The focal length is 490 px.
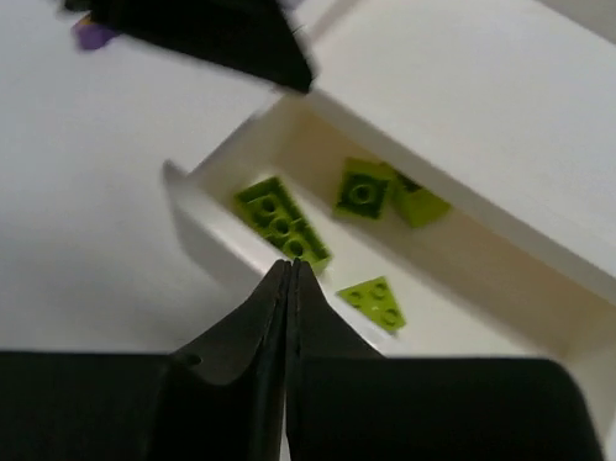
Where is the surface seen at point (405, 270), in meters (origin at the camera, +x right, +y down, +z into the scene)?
(0.063, 0.026, 0.311)

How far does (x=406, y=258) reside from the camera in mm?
314

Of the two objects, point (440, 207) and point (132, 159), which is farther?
point (132, 159)

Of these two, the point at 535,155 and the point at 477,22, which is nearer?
the point at 535,155

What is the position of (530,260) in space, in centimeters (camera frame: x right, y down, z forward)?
(14.5, 2.0, 31.3)

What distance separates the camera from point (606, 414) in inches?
9.10

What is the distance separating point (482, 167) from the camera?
0.809ft

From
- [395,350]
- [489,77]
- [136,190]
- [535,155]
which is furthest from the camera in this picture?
[136,190]

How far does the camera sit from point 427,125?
26.7 cm

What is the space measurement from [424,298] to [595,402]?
0.345 ft

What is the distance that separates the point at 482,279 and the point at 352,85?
15.1cm

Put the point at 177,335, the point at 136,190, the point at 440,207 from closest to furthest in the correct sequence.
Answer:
the point at 440,207, the point at 177,335, the point at 136,190

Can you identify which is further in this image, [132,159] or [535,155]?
[132,159]

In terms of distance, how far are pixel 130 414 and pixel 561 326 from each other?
1.069 feet

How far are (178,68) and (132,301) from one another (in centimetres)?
28.4

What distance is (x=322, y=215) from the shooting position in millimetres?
318

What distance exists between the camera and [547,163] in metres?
0.266

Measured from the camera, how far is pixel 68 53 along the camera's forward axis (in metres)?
0.550

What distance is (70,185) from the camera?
0.479 m

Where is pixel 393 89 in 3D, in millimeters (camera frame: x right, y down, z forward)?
(49, -81, 275)

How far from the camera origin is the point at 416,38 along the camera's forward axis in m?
0.294

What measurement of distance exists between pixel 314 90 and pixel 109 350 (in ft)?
0.974

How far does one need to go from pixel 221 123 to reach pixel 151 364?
0.526m
